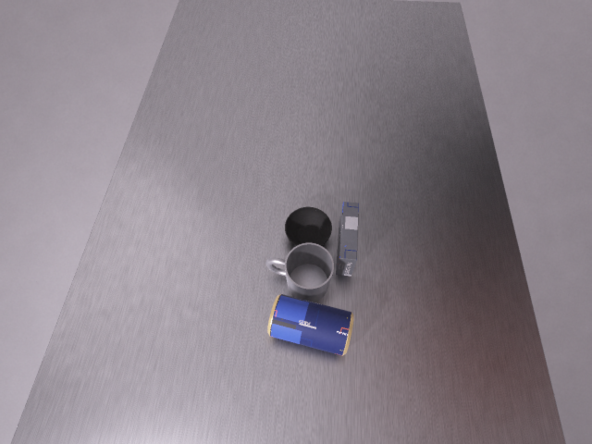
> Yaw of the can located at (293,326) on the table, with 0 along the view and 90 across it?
74 deg
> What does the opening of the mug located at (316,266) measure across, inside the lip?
7 cm
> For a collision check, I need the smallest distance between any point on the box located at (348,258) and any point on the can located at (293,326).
7 cm
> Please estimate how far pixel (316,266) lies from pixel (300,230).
8 cm
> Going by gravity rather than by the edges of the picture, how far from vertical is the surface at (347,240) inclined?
90 deg
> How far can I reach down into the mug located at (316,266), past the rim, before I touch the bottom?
8 cm
